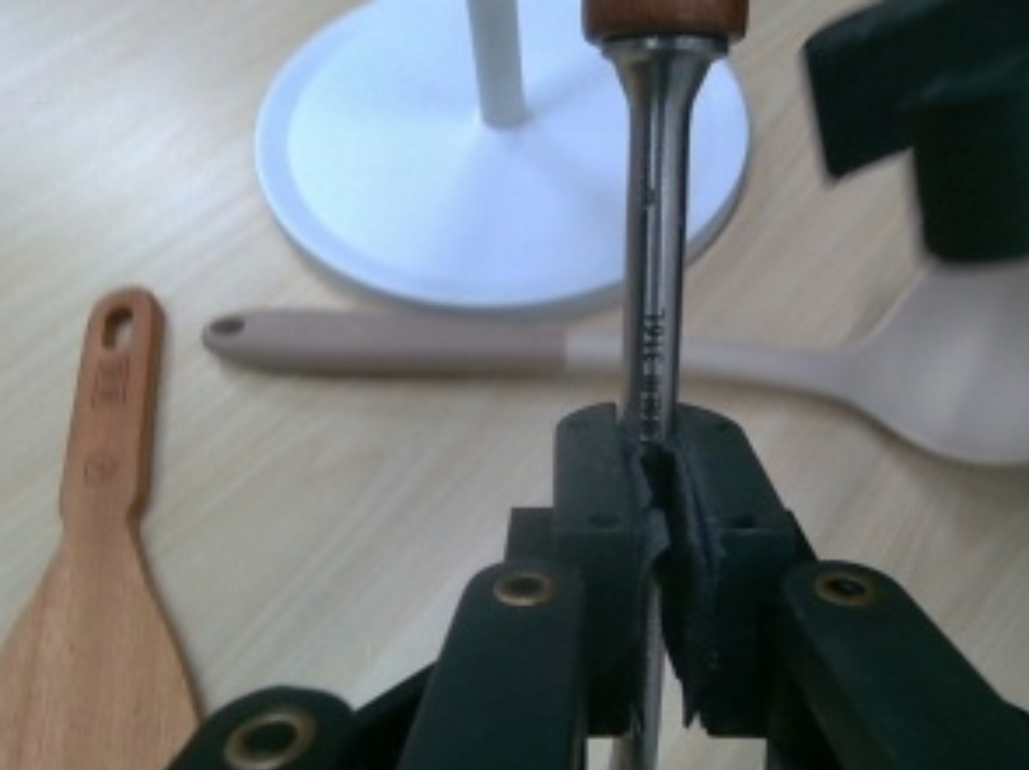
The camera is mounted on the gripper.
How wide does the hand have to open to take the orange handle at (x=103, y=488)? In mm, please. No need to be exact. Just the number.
28
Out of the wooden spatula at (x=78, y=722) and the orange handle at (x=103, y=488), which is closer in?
wooden spatula
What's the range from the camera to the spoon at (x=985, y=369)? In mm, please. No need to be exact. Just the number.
273
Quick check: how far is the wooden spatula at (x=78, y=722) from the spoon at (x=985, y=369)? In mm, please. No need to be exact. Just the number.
310
